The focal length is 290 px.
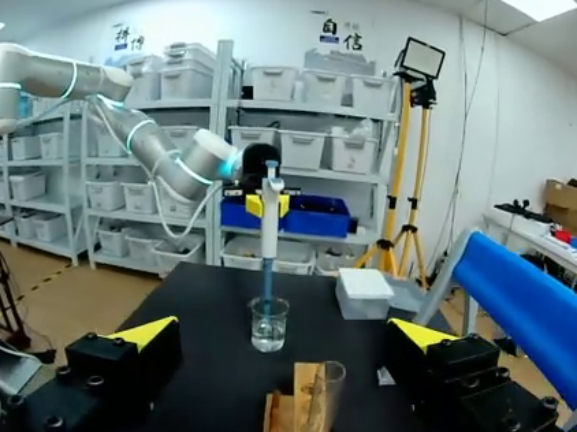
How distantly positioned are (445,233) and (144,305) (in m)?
2.586

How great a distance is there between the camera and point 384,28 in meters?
2.031

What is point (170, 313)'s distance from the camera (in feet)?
1.767

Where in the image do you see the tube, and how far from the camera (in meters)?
(320, 406), 0.172 meters

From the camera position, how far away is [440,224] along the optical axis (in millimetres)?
2407

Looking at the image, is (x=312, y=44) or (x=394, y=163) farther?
(x=312, y=44)

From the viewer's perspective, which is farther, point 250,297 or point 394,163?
point 394,163

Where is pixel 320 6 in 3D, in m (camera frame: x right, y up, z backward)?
(0.284, 1.822, -2.012)

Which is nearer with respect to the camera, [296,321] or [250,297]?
[296,321]

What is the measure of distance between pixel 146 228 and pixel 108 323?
0.971 metres

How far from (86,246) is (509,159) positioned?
421.6 cm

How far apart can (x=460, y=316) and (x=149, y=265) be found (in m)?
2.470

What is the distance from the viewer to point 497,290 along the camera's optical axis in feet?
0.792

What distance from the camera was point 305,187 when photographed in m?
2.407

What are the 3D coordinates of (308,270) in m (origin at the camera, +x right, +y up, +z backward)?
(0.132, -0.359, -1.903)

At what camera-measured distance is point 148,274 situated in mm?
2165

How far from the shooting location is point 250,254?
2071 mm

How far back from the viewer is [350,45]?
2094 millimetres
